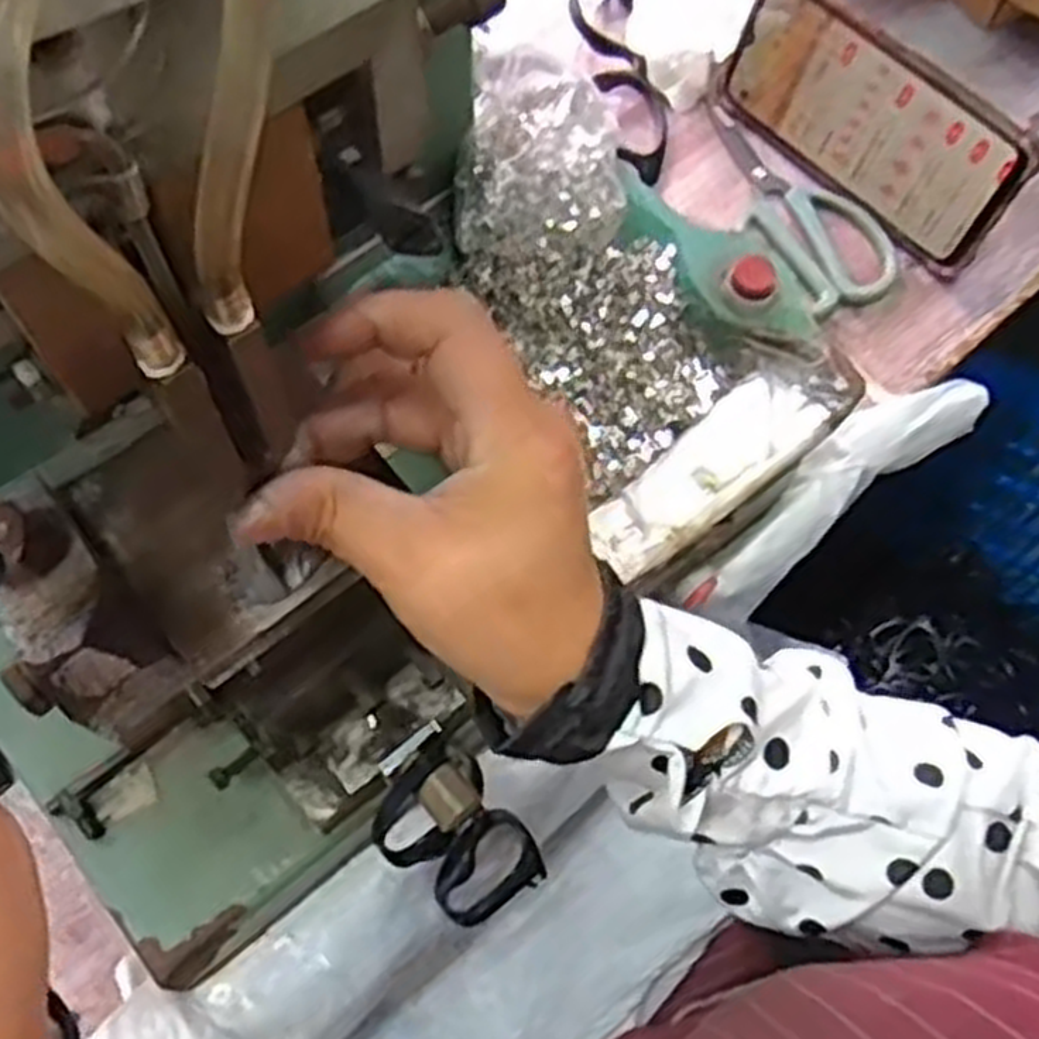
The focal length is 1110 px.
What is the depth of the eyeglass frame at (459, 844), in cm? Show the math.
Opposite edges: (401, 772), (503, 905)
True span across the line of sight ≈ 6.4 cm
Span in pixels = √((503 - 401)² + (905 - 772)²) = 168 px
Distance from the camera = focal length · true span / span in pixels = 1110 · 6.4 / 168 = 42.3 cm
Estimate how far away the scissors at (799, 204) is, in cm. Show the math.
Opposite edges: (711, 98), (853, 305)
True span across the line of sight ≈ 13.3 cm
Span in pixels = √((853 - 711)² + (305 - 98)²) = 251 px
Distance from the camera = focal length · true span / span in pixels = 1110 · 13.3 / 251 = 58.8 cm
